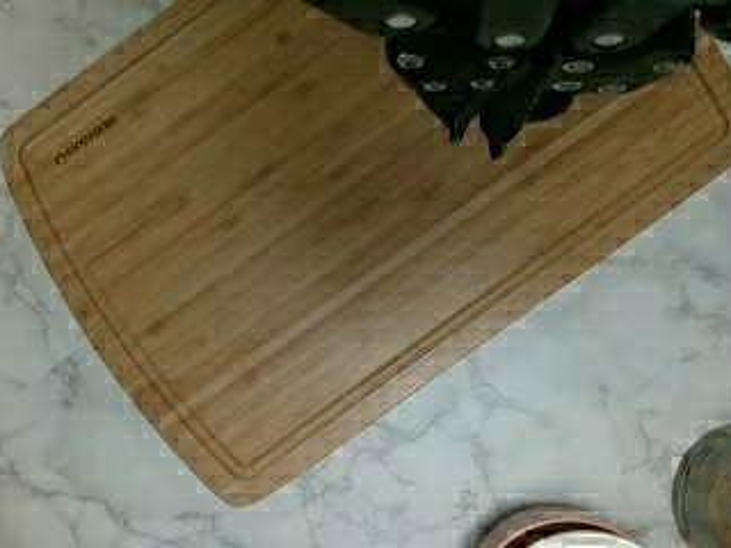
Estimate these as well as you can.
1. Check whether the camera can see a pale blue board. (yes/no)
no
